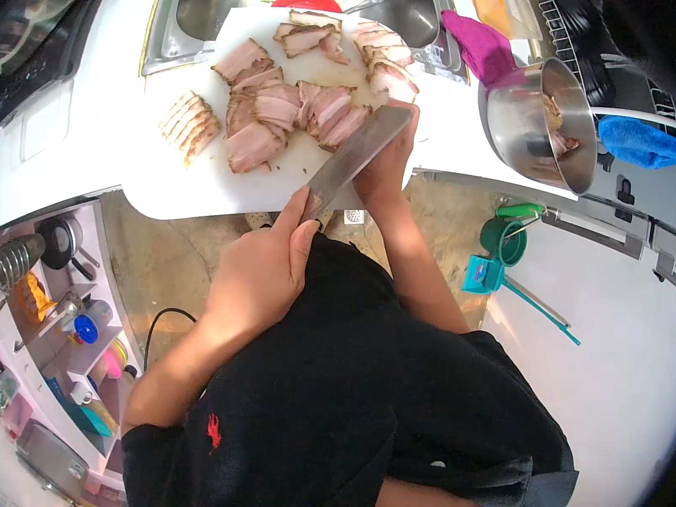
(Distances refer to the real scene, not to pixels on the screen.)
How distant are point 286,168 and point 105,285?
149.0 centimetres

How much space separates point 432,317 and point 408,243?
3.62 inches

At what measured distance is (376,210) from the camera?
278 mm

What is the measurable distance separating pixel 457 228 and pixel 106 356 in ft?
7.335

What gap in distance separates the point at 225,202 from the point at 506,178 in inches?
58.81

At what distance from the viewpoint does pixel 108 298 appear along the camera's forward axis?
3.443 feet

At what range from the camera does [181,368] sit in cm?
18.4

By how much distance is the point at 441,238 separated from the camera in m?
1.477

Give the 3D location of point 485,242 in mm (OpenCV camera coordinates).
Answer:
(1012, -87, 1567)

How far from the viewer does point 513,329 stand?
4.814 feet

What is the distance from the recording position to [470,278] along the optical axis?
162.3 cm

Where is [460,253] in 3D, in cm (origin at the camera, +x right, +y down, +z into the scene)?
(77.3, -1.0, 150.9)

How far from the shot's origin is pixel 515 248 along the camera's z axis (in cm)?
143.7

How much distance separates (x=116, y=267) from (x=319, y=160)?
1508 mm

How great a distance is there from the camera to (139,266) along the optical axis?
3.724 ft

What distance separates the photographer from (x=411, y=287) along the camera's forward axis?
288 mm

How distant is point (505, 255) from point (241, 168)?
1701 millimetres

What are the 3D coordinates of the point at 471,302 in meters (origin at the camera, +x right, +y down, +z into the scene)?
(1.009, 0.348, 1.736)
